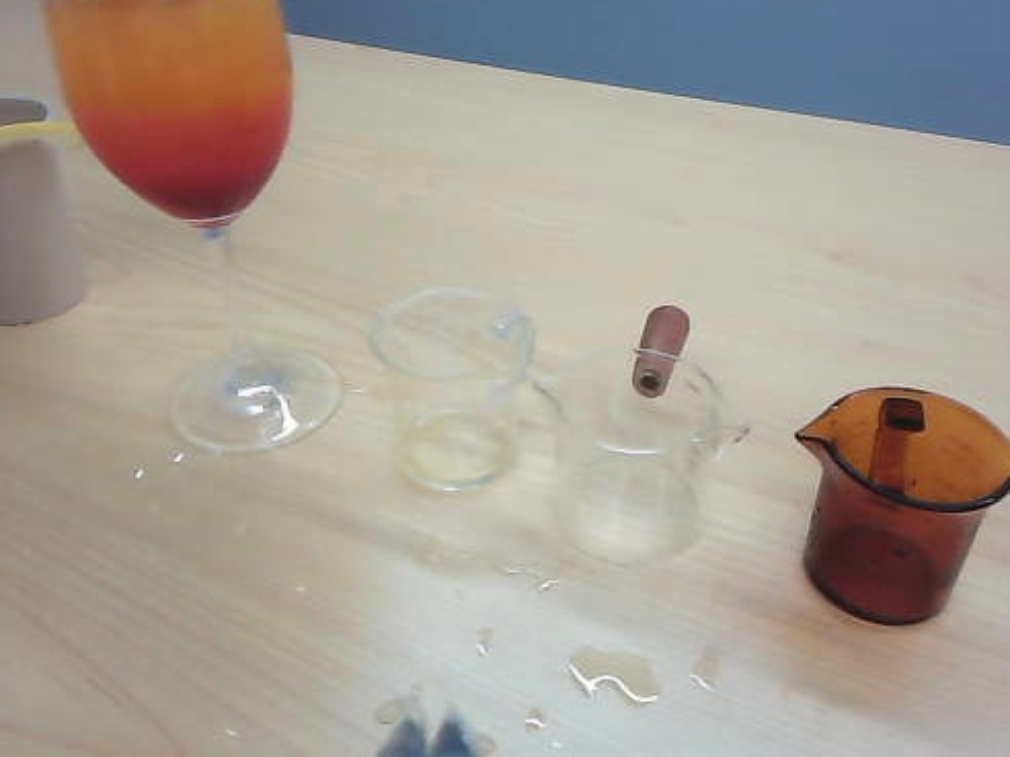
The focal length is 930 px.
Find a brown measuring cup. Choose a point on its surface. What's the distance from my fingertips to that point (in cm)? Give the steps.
Where the fingertips would meet: at (433, 739), depth ≈ 9.6 cm
Brown measuring cup: at (908, 503), depth ≈ 28.0 cm
Forward = object depth - fingertip depth = 28.0 - 9.6 = 18.4 cm
Right of the fingertips ≈ 12.5 cm
Down from the fingertips ≈ 0.1 cm
Distance = sqrt(forward^2 + right^2 + down^2) = sqrt(18.4^2 + 12.5^2 + 0.1^2) = 22.2 cm
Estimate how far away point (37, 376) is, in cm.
43.2
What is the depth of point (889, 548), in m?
0.296
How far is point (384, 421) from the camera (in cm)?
40.5
